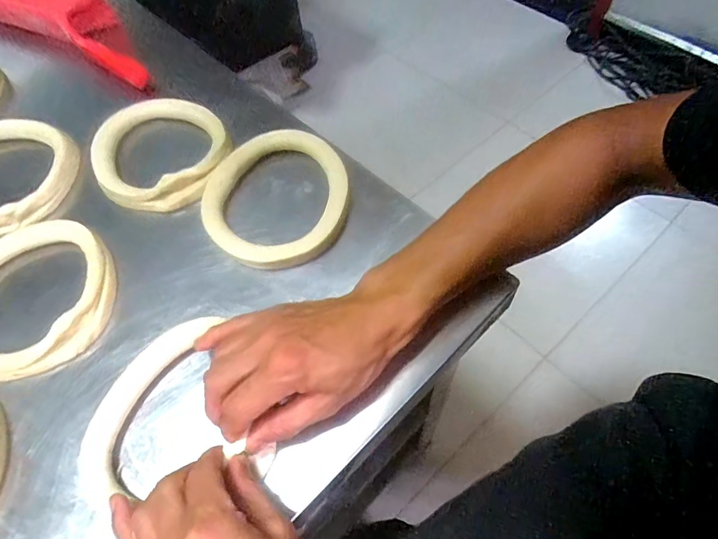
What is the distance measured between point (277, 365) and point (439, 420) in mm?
871

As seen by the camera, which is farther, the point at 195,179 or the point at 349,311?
the point at 195,179

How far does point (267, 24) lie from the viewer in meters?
1.394

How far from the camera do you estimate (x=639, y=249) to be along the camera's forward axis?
112.6cm

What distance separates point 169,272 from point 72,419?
0.142m

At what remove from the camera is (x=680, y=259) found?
3.627 feet

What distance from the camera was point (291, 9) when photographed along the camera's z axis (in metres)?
1.445

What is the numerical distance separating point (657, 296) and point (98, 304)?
1245 millimetres

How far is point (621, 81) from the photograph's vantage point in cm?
175.1

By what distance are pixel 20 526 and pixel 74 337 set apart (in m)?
0.139

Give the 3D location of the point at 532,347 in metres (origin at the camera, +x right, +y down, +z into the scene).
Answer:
(0.450, 0.203, 1.188)

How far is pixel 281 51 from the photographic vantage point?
153.0 cm

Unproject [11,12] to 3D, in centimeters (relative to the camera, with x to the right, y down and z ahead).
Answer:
(-48.2, -35.6, 63.5)

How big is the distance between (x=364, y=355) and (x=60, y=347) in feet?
0.858

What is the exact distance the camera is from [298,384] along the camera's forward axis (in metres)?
0.296

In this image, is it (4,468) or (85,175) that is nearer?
(4,468)

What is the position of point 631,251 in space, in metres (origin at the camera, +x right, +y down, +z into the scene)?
(0.675, -0.046, 1.130)

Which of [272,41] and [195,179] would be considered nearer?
[195,179]

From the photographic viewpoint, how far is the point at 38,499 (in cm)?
33.2

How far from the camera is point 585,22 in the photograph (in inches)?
72.34

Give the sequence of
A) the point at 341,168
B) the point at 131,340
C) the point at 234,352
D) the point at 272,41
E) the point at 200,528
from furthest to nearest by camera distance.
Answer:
the point at 272,41, the point at 341,168, the point at 131,340, the point at 234,352, the point at 200,528

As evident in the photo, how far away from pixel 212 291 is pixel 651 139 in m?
0.357

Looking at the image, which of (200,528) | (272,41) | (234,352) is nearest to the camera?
(200,528)
